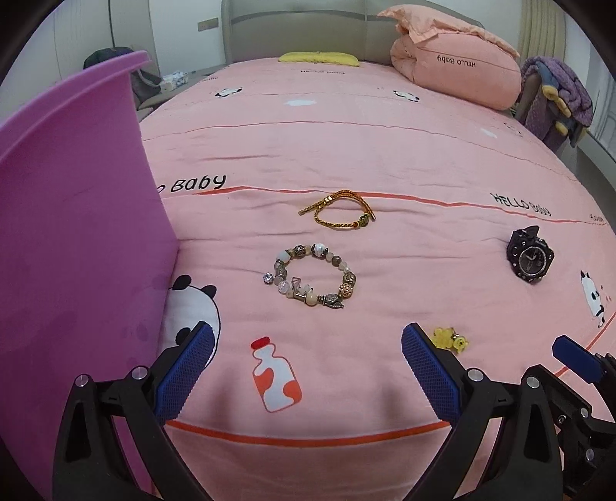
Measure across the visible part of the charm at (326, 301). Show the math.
True span ≈ 1.9 cm
Edges: (318, 301), (341, 301)
Apparent span = 341 − 318 = 23 px
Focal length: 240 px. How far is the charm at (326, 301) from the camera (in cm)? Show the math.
Depth = focal length × true span ÷ apparent span = 240 × 1.9 ÷ 23 = 19.8 cm
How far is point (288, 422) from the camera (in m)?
0.127
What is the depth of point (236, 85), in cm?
65.9
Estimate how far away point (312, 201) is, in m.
0.253
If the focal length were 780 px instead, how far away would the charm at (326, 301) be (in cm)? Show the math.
Depth = focal length × true span ÷ apparent span = 780 × 1.9 ÷ 23 = 64.4 cm
